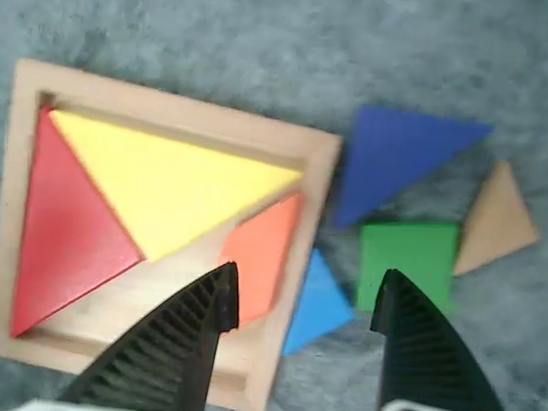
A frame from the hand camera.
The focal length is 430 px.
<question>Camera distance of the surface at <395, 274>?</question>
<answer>0.12 metres.</answer>
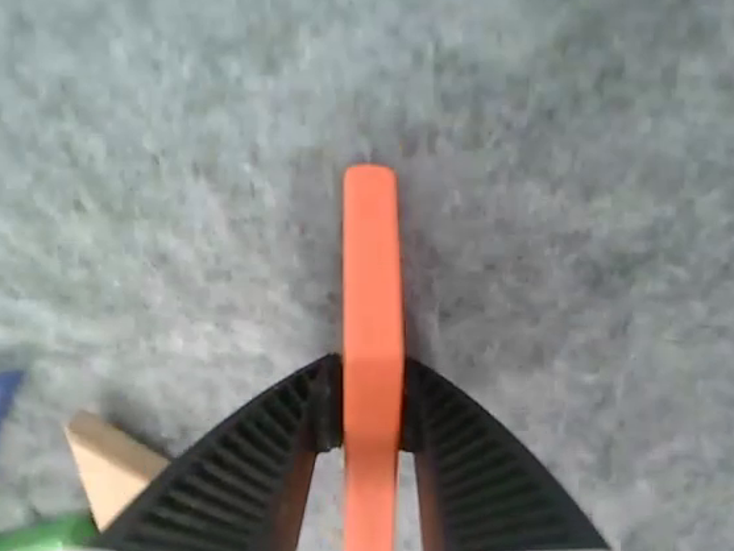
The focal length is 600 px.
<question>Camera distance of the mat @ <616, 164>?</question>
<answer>0.11 metres.</answer>
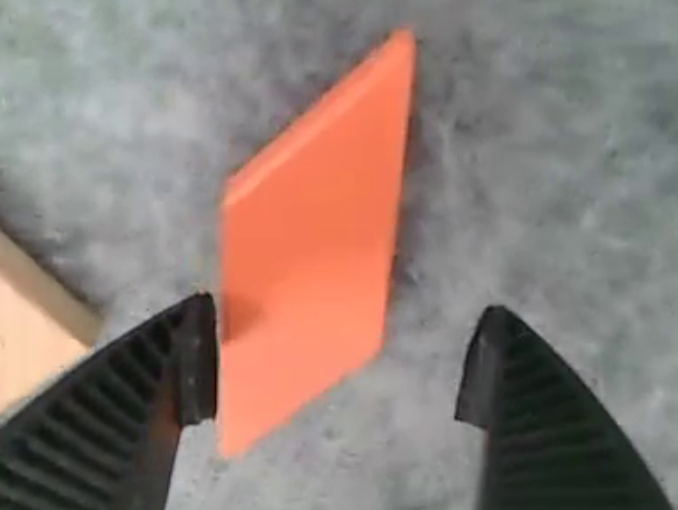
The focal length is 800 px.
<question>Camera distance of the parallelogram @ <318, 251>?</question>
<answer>0.12 metres.</answer>
